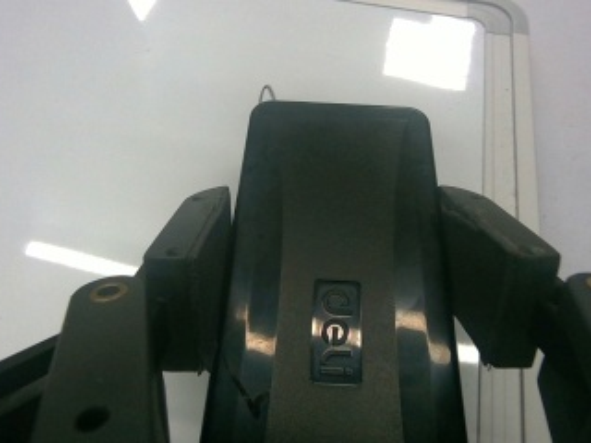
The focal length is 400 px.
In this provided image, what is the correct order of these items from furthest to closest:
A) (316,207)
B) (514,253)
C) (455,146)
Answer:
(455,146)
(316,207)
(514,253)

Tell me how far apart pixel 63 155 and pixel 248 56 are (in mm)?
80

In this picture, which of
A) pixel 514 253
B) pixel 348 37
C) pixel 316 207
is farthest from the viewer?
pixel 348 37

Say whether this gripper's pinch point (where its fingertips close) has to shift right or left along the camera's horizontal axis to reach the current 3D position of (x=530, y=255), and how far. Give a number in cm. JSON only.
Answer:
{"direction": "right", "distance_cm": 3.0}

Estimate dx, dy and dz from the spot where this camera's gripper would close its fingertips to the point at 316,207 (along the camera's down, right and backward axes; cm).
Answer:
(-1.0, -0.6, 2.1)

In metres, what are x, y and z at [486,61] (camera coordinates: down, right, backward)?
(-0.065, 0.077, -0.159)

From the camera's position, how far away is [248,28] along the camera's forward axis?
0.560 feet

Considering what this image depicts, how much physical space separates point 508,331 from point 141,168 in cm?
12.3

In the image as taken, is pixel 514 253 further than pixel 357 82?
No

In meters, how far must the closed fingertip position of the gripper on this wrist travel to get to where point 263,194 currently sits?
0.029

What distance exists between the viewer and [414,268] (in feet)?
0.276

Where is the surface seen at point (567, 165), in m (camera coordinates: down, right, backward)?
(-0.021, 0.102, -0.147)

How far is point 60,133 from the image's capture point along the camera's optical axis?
149 millimetres

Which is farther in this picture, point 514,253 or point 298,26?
point 298,26

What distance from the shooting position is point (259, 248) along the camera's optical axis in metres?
0.087

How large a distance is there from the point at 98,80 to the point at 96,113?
1.7 centimetres

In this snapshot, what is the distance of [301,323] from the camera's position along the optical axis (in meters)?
0.078

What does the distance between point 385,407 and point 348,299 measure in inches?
0.80

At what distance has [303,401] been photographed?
7.1cm

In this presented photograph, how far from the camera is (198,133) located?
14.9cm

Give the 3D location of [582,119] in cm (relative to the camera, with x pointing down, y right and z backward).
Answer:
(-4.1, 11.5, -15.7)

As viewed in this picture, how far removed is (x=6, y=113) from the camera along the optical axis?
6.04 inches

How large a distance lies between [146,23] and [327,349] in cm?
16.2

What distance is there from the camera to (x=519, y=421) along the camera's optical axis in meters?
0.101

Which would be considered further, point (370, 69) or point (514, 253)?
point (370, 69)

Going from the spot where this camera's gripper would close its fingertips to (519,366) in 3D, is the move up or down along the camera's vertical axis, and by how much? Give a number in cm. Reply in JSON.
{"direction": "down", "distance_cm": 2.2}

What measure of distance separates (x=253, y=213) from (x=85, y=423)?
0.054m
